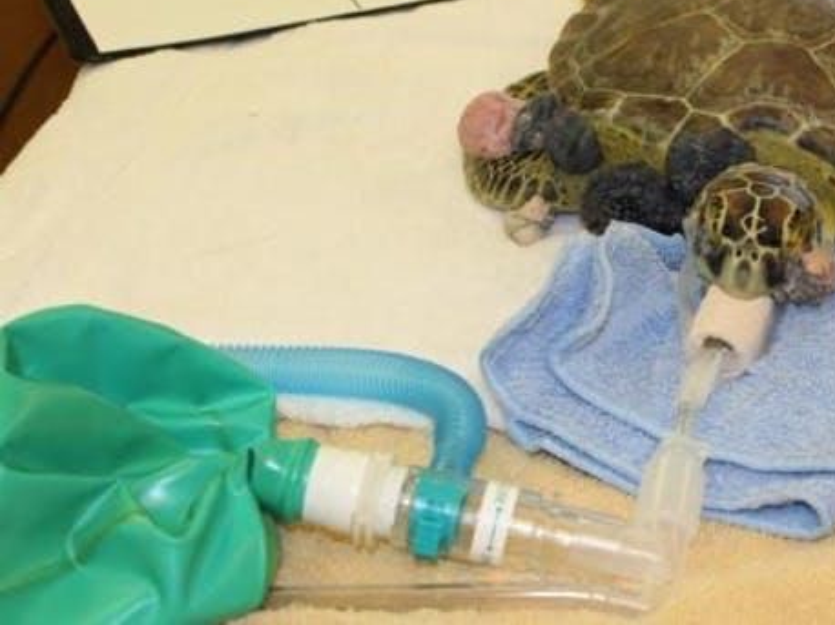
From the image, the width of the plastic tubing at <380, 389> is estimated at 21 mm.
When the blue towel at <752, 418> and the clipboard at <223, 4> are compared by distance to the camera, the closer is the blue towel.
